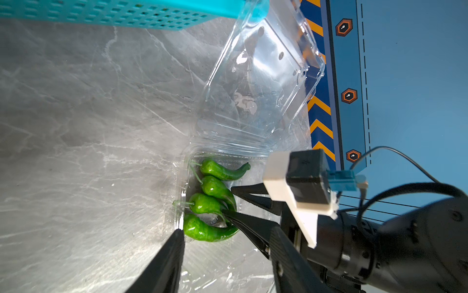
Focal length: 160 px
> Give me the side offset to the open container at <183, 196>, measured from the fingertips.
2.3 inches left
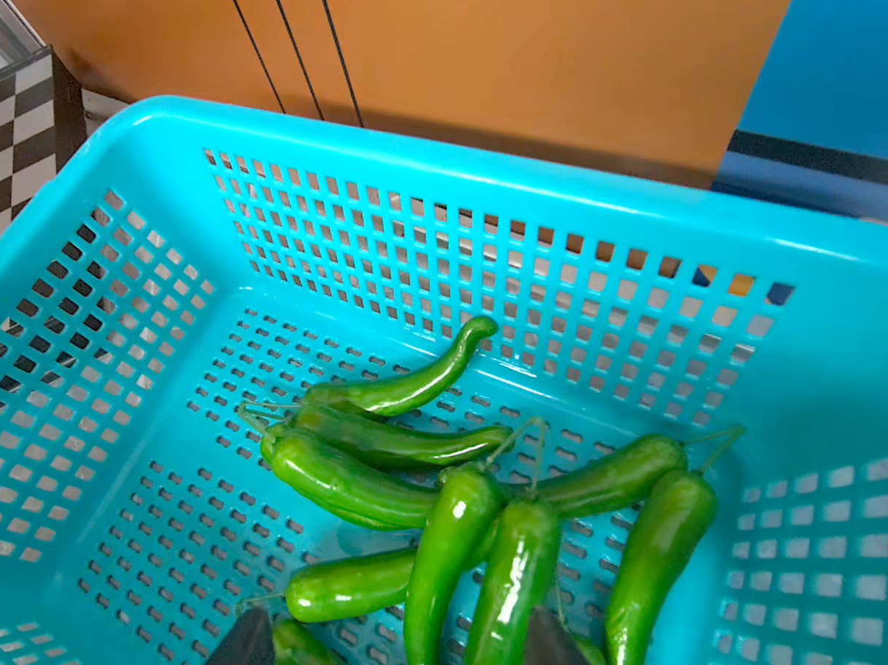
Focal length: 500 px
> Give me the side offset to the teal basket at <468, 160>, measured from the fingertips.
1.0 inches right
